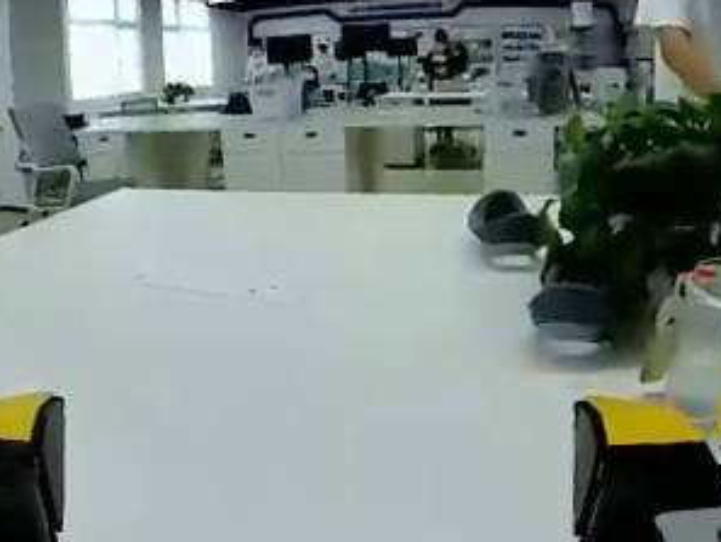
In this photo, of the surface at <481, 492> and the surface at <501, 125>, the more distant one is the surface at <501, 125>.
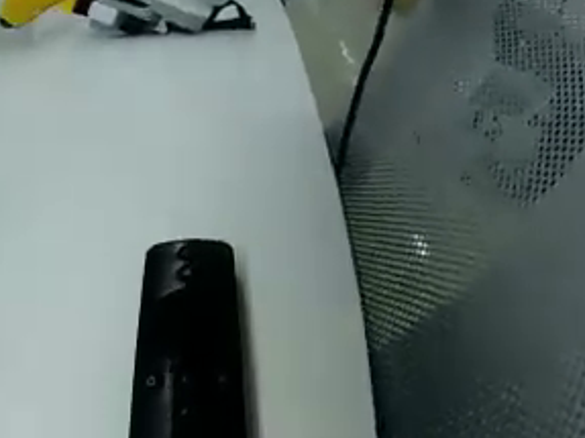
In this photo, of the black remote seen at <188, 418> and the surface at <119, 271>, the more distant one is the surface at <119, 271>.
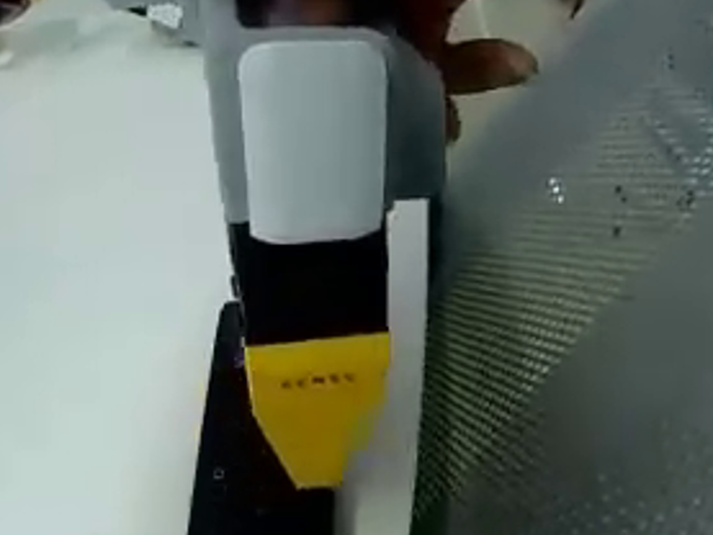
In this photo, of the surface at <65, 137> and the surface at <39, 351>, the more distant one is the surface at <65, 137>.
